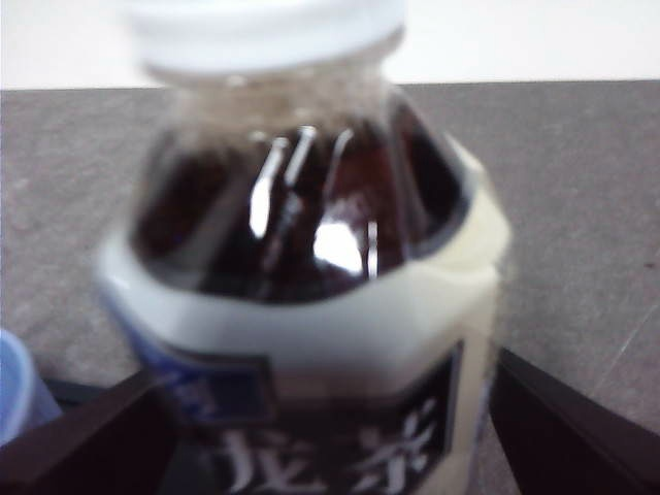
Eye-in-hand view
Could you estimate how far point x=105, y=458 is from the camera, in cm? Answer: About 8.3 centimeters.
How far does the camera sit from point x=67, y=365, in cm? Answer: Roughly 26.6 centimeters.
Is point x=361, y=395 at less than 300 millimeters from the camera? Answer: yes
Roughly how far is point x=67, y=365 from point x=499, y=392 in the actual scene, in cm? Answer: I get 25.0 centimeters.
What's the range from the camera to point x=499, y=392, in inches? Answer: I'd estimate 4.3 inches.
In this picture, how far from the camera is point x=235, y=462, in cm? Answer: 8.9 centimeters.
